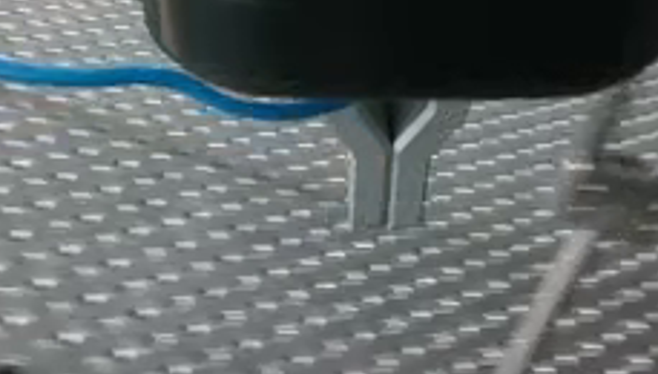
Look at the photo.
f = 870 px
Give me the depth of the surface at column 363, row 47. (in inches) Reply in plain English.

The surface at column 363, row 47 sits 3.4 inches from the camera.

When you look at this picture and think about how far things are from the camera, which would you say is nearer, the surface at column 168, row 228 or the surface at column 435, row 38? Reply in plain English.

Of the surface at column 168, row 228 and the surface at column 435, row 38, the shallower in depth is the surface at column 435, row 38.

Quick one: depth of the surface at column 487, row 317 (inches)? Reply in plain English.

From where the picture was taken, the surface at column 487, row 317 is about 14.2 inches away.

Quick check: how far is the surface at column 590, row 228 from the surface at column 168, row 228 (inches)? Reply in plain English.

The Euclidean distance from the surface at column 590, row 228 to the surface at column 168, row 228 measures 7.2 inches.

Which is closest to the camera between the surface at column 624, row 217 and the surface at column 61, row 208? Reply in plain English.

Measured from the camera, the closer of the surface at column 624, row 217 and the surface at column 61, row 208 is the surface at column 624, row 217.

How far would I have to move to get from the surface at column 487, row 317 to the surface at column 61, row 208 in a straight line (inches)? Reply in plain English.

The segment joining the surface at column 487, row 317 and the surface at column 61, row 208 has a length of 7.1 inches.

